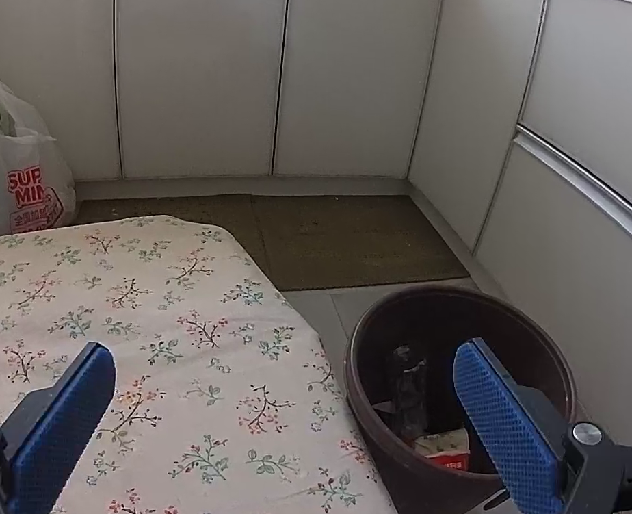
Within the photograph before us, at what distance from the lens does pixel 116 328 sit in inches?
16.46

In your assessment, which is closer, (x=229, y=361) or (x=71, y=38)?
(x=229, y=361)

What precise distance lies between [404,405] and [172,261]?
365mm

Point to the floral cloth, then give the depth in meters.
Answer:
[129,393], 0.361 meters

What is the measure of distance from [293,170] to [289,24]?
404 mm

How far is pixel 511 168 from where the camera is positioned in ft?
2.59

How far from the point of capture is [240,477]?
0.32 meters

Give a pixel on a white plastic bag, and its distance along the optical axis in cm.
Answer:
(13,167), 73.0 cm

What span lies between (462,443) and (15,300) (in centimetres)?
63.0

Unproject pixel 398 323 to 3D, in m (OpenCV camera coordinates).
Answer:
(0.099, 0.080, 0.497)

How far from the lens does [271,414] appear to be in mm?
372

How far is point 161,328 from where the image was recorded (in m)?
0.43

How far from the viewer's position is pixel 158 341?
0.41 meters

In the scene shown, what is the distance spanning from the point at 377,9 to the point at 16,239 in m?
0.94

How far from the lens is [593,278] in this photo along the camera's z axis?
599mm

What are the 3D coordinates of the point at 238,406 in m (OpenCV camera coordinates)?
(-0.071, 0.141, 0.374)

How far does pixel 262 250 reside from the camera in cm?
100.6

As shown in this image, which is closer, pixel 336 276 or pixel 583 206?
pixel 583 206

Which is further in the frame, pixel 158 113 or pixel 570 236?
pixel 158 113
